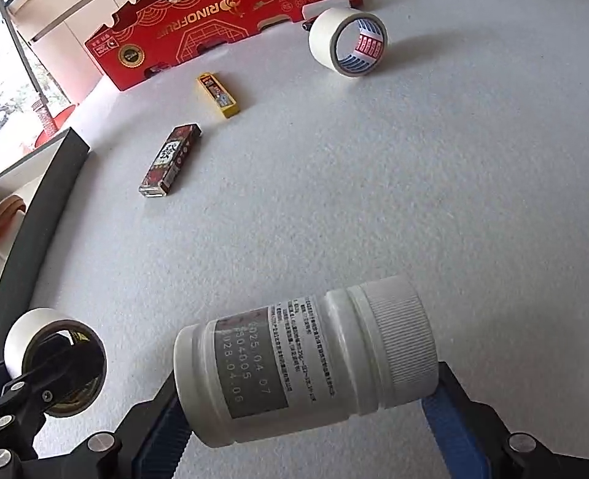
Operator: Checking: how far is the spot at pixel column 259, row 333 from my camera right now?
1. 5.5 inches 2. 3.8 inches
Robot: 2.
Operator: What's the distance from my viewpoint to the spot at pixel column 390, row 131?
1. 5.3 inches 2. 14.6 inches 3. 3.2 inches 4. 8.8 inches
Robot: 4.
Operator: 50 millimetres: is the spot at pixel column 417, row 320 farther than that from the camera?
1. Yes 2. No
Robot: 1.
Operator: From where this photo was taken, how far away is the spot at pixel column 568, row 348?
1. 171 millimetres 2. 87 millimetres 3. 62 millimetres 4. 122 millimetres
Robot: 4.
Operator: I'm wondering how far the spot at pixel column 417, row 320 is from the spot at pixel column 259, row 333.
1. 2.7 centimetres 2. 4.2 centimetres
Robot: 2.
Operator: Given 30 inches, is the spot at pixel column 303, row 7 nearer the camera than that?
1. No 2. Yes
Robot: 2.
